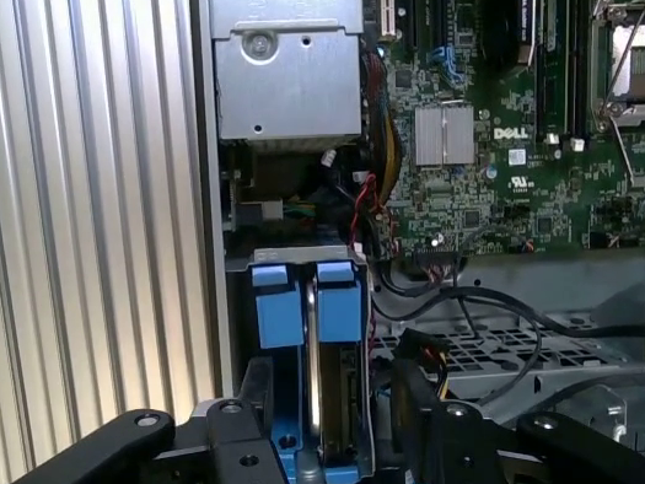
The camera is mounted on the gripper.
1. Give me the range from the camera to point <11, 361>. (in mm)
About 375 mm
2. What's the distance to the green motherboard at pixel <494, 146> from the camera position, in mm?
About 375 mm
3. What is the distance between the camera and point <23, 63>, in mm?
About 349 mm
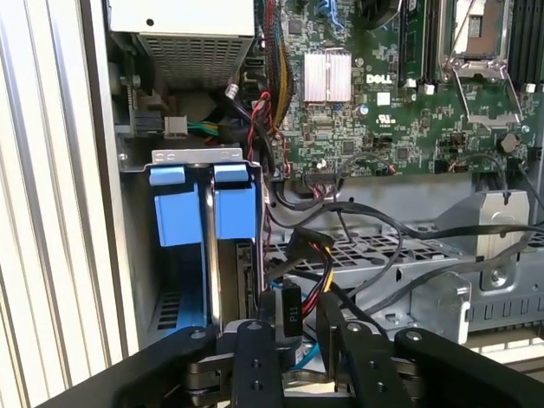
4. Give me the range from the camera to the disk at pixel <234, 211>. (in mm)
About 179 mm
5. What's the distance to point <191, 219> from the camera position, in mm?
About 175 mm
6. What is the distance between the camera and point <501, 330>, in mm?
About 306 mm
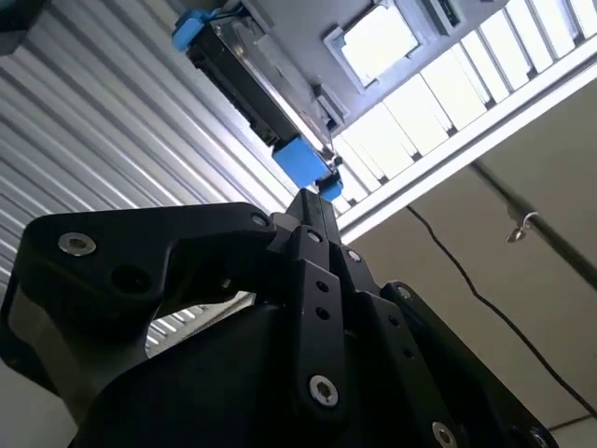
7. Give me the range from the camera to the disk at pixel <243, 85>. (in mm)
About 185 mm
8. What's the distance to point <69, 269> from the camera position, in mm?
About 65 mm
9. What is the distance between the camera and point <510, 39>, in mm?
About 309 mm
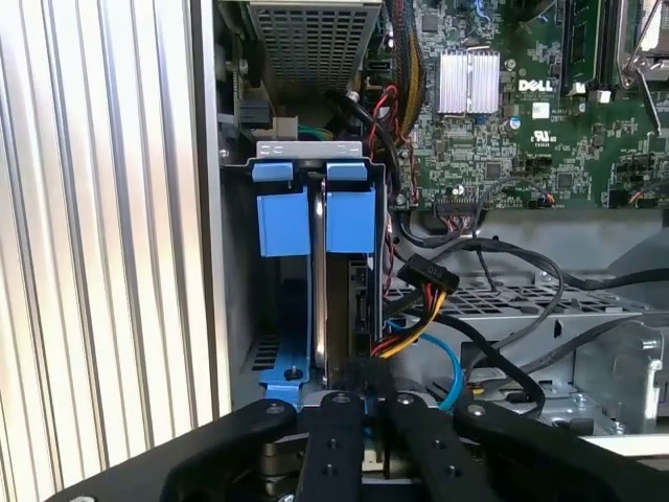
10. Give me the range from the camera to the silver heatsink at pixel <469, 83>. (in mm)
About 303 mm
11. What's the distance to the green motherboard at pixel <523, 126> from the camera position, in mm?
About 315 mm
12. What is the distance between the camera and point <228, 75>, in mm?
About 186 mm
